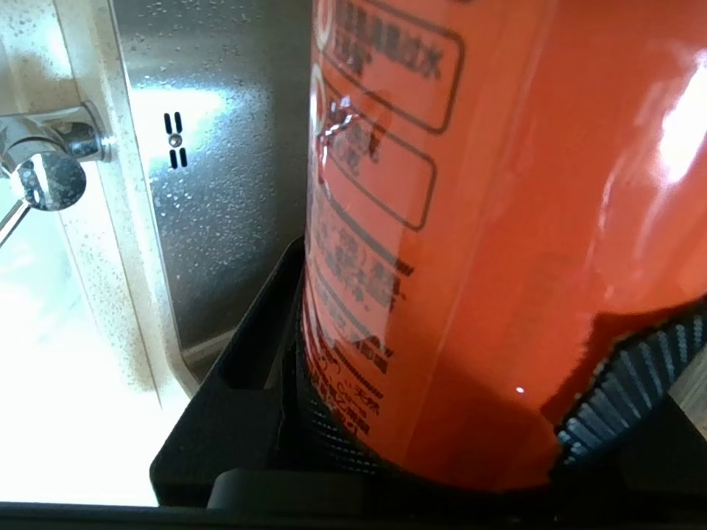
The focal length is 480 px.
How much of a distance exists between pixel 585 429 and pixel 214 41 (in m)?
0.390

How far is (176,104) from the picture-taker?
14.91 inches

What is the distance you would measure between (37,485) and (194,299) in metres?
0.362

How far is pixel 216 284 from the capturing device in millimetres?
484

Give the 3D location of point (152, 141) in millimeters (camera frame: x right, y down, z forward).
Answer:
(-159, -97, 383)

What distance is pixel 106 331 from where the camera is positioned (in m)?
0.564

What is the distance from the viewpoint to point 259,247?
0.495 m

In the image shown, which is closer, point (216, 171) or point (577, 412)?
point (577, 412)

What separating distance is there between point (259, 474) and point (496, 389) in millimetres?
33

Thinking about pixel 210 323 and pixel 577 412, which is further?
pixel 210 323

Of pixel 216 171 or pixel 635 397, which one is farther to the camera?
pixel 216 171

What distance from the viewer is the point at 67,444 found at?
1.983 feet

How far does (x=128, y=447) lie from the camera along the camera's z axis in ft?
2.208

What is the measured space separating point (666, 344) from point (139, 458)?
0.773 meters

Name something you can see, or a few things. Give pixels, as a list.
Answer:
- orange label [489, 242]

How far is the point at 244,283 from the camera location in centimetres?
50.7

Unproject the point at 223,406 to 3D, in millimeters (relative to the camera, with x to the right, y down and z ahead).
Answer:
(-20, 22, 75)

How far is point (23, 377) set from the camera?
20.70 inches
